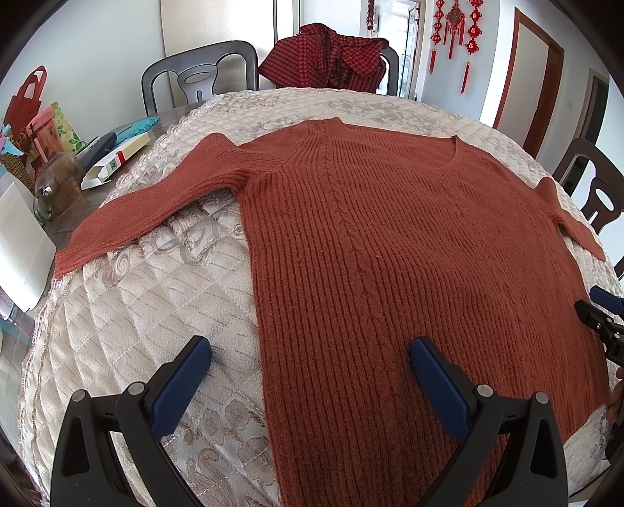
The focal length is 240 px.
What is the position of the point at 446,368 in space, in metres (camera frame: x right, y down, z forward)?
(0.053, 0.038, 0.075)

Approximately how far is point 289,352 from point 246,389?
0.027 meters

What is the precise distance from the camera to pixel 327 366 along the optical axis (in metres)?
0.098

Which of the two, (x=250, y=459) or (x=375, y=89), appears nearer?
(x=250, y=459)

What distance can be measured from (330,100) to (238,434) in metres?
0.523

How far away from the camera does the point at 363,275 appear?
0.412 feet

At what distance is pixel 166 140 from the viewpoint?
28.7cm

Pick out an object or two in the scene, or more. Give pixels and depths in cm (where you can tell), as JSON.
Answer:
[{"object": "sweater", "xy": [390, 241], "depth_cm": 14.0}, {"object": "white box", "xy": [114, 163], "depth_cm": 24.0}, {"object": "glass jar", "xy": [59, 187]}, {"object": "table", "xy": [129, 296], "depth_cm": 12.7}, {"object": "red bag", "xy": [30, 91]}]

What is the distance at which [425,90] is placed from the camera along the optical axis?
231.4cm

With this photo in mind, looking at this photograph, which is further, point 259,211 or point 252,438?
point 259,211

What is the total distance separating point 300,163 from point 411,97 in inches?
147.86

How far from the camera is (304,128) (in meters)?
0.249

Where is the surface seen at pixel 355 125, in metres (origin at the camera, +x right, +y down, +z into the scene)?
(0.064, -0.192, 0.279)

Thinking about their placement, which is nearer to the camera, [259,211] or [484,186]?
[259,211]

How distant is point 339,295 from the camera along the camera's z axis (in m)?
0.119

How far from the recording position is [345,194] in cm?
17.0

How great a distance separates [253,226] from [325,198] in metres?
0.055

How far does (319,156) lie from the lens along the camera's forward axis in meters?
0.206
